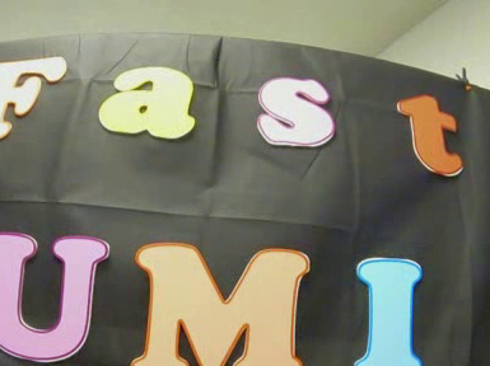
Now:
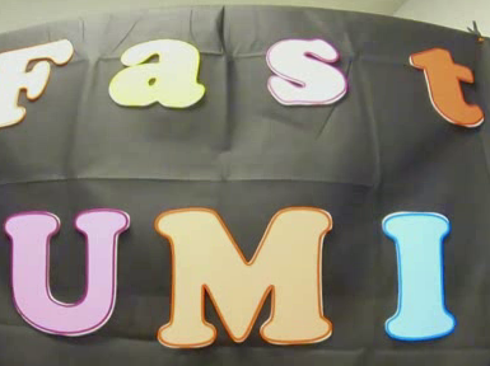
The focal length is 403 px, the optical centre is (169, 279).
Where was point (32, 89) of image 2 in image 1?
[21, 105]
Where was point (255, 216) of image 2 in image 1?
[235, 255]
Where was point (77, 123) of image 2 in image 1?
[63, 145]
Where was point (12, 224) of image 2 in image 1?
out of view
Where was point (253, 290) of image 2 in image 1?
[228, 327]
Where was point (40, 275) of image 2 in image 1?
[12, 297]
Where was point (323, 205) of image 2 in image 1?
[302, 247]
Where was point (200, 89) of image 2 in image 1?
[190, 121]
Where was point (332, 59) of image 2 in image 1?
[323, 100]
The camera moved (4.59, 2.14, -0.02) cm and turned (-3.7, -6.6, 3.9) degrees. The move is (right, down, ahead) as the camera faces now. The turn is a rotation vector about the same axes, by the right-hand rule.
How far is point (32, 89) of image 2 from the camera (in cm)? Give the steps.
Match in image 1: (21, 105)
Lens distortion: too large to triangulate
Estimated depth: about 91.6 cm
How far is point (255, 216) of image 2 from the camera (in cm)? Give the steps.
Match in image 1: (235, 255)
Lens distortion: too large to triangulate
Estimated depth: about 77.6 cm
